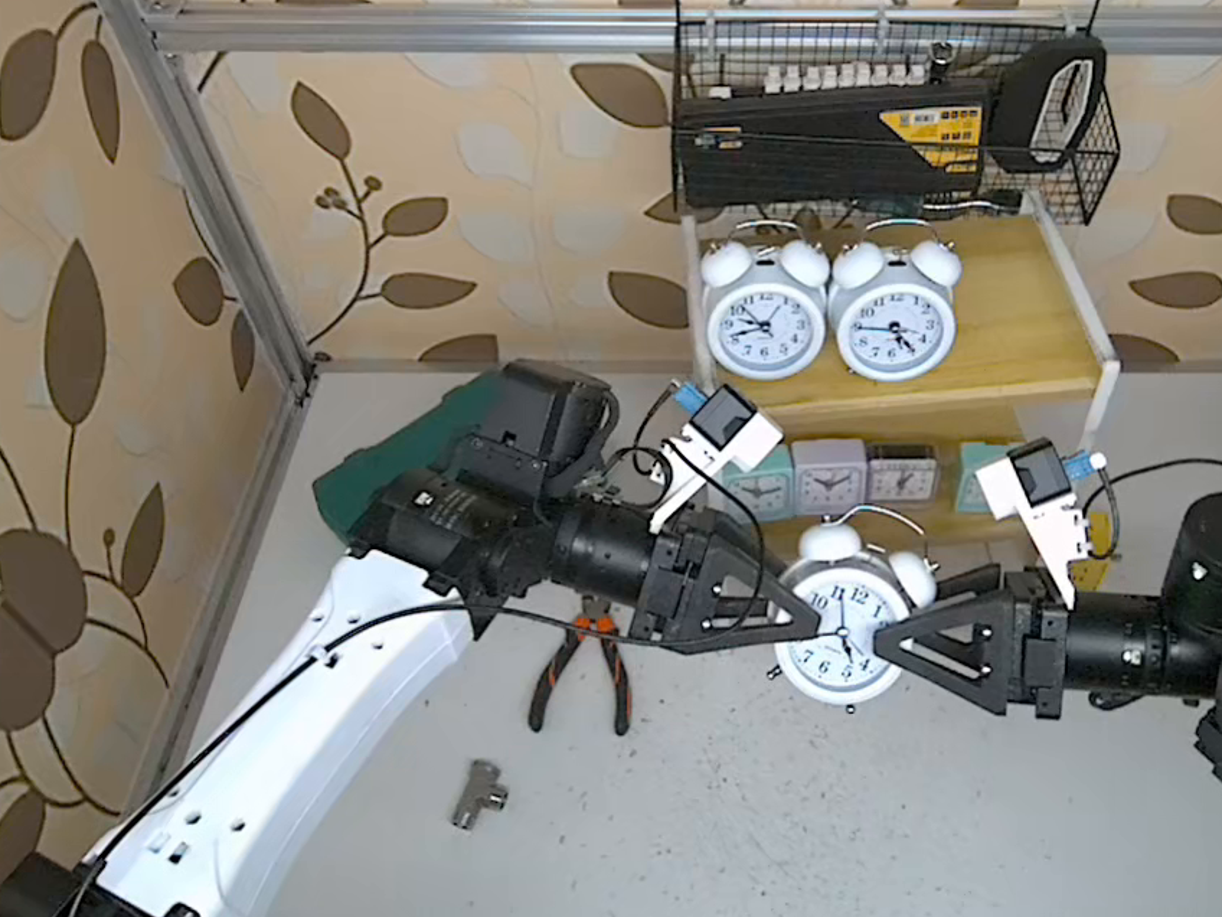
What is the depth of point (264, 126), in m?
1.03
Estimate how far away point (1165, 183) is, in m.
1.06
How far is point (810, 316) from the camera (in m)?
0.71
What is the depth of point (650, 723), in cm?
95.5
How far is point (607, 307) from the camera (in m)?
1.20
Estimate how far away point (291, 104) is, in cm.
100.9
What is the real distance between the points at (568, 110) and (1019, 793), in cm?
74.7
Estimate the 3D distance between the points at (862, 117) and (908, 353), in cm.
22.1
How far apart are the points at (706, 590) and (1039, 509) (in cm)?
19.1
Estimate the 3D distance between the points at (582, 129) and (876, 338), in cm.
44.4
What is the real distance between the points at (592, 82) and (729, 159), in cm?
22.2
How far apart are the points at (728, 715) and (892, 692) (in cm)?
37.5
